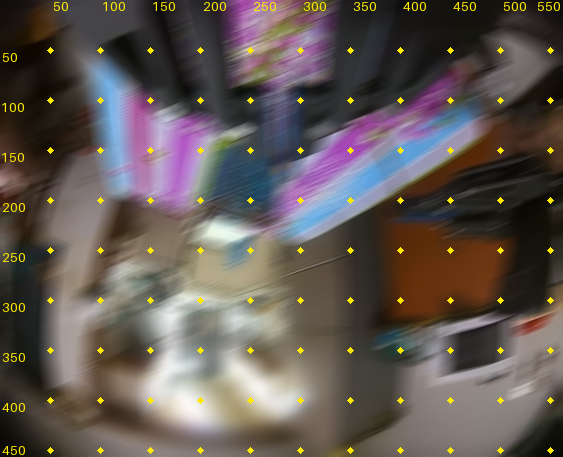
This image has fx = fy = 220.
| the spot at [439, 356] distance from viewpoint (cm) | 50 |
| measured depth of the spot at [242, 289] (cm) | 264 |
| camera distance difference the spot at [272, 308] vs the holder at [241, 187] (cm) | 249 |
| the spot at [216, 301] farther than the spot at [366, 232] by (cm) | 212 |
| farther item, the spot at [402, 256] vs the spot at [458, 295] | spot at [402, 256] |
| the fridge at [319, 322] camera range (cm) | 101 |
